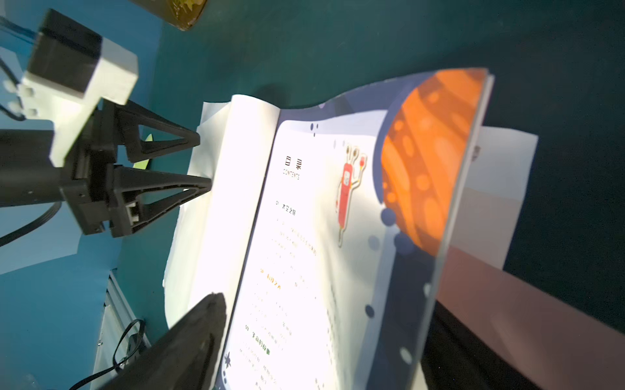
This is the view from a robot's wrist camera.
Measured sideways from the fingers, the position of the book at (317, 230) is 0.3 cm right.
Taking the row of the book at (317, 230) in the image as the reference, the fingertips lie below it.
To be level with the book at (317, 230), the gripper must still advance 5.9 cm.
